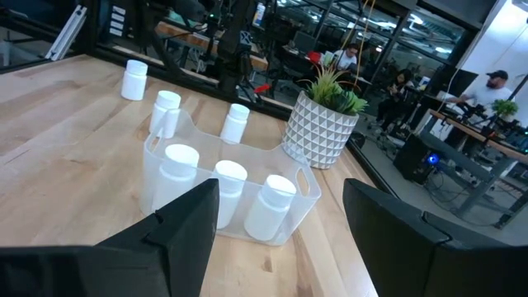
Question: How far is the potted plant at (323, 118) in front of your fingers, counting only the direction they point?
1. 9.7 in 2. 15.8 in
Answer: 2

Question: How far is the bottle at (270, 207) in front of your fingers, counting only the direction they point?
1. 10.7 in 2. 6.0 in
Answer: 2

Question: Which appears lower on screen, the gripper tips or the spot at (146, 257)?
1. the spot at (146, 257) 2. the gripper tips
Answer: 1

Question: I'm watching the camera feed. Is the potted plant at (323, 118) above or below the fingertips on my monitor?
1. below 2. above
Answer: 2

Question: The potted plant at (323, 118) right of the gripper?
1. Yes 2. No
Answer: 1

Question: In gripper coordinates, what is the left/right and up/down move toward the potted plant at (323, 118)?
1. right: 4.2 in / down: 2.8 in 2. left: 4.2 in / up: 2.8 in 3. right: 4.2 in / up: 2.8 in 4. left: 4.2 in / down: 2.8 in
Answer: 1

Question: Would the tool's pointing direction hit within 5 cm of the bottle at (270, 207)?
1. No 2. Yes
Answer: 1

